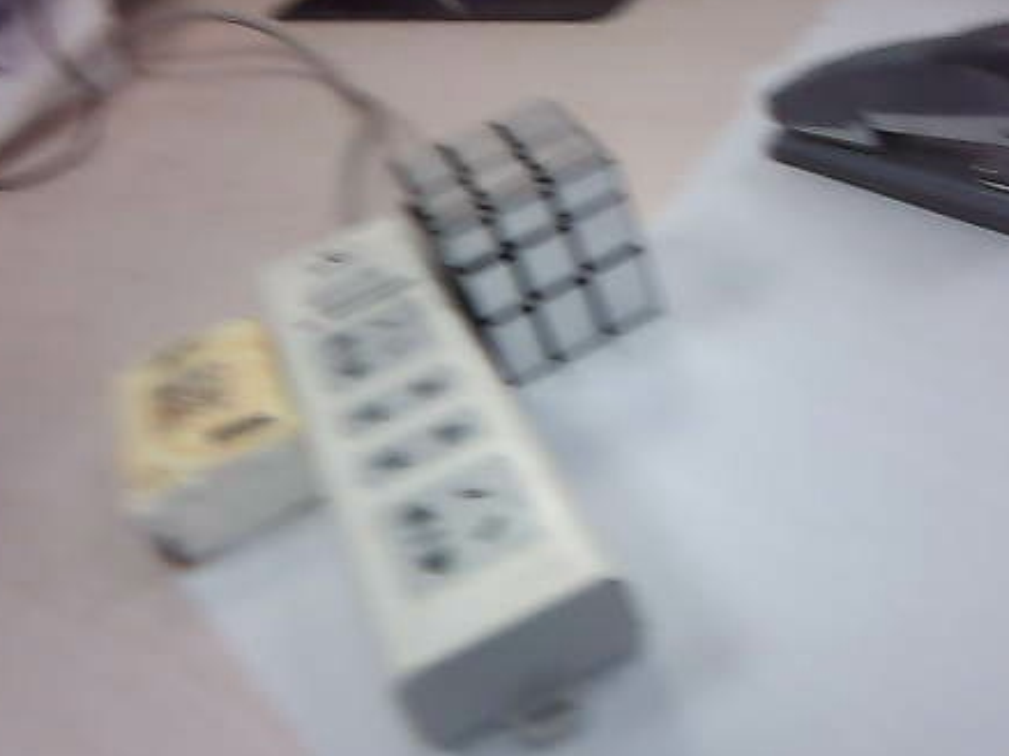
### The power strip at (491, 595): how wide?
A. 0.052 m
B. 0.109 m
A. 0.052 m

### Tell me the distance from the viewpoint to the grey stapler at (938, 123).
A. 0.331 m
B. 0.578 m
A. 0.331 m

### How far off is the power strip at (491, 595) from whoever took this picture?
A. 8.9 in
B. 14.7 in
A. 8.9 in

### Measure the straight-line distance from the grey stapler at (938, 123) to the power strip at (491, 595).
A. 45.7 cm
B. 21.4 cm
B. 21.4 cm

